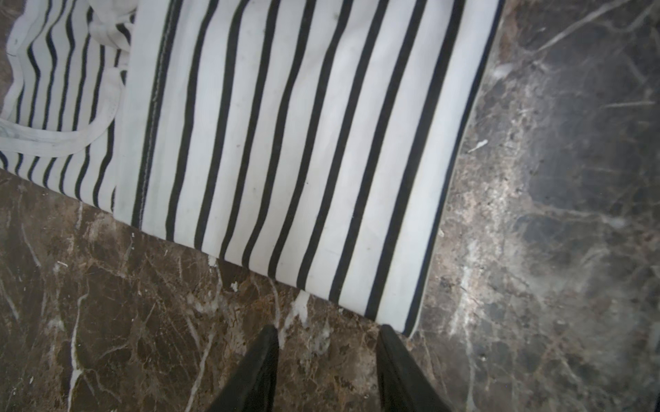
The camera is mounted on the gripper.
Q: What distance separates point column 61, row 392 from the camera? Roughly is fine.
A: 19 centimetres
Q: What's the as-the-crow-flies distance from point column 60, row 89 to point column 64, row 115? Roughly is fine.
A: 2 centimetres
Q: Can you tell me whether point column 109, row 36 or point column 64, row 115 is closer to the camera?
A: point column 109, row 36
Q: Which one is farther, camera-wise: point column 534, row 25 or point column 60, row 89?
A: point column 60, row 89
Q: How far is point column 264, row 323 from me, looking through this camera? Roughly is fine.
A: 14 centimetres
Q: Distance of point column 312, row 325 relative to point column 534, row 25? Roughly is fine.
A: 18 centimetres
